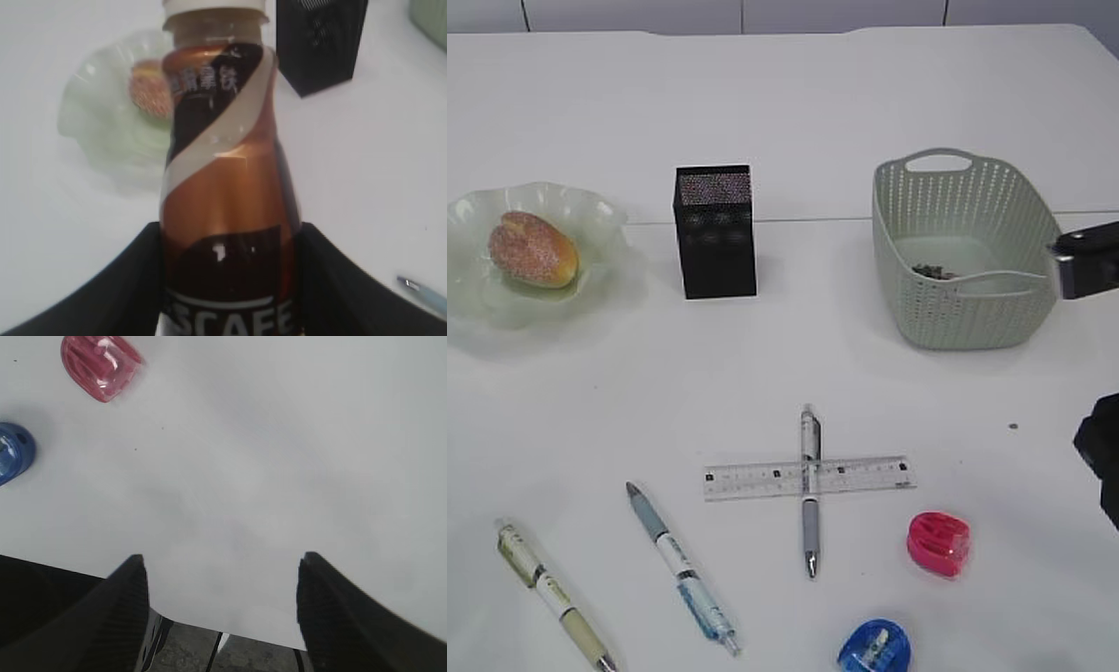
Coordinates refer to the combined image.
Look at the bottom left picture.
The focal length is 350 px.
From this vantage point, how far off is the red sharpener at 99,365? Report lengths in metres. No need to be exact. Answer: 0.20
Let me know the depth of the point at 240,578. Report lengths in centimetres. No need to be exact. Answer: 28
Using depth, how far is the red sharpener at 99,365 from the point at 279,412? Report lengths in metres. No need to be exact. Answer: 0.11
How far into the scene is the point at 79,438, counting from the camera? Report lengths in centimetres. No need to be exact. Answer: 23
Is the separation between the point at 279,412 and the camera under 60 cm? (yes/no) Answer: yes
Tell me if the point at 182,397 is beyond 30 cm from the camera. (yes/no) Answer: no
